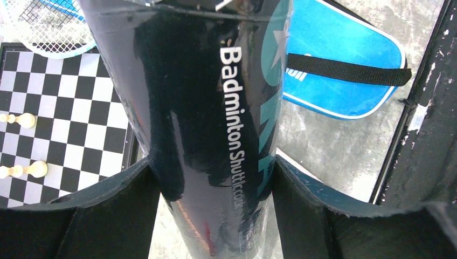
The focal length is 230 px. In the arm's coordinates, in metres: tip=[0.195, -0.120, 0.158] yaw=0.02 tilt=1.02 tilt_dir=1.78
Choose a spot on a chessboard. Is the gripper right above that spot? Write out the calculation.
Chessboard: pixel (80, 138)
Where the gripper would land: (218, 158)
Error right in the picture ~ -0.269 m
Error up in the picture ~ 0.024 m
Picture right, in the arm's axes = (cos(yaw), sin(yaw)) = (cos(0.02), sin(0.02)) = (1.000, 0.020)
Picture up, in the arm's axes = (-sin(yaw), cos(yaw)) = (-0.020, 1.000)
Move = error right * picture right + error up * picture up = -0.269 * (1.000, 0.020) + 0.024 * (-0.020, 1.000) = (-0.269, 0.019) m
Target = tip + move = (0.195, -0.120) + (-0.269, 0.019) = (-0.074, -0.101) m
Distance to move = sqrt((-0.269)**2 + 0.019**2) = 0.270 m
Lined up (within 0.02 m)? 0.270 >= 0.02, so no
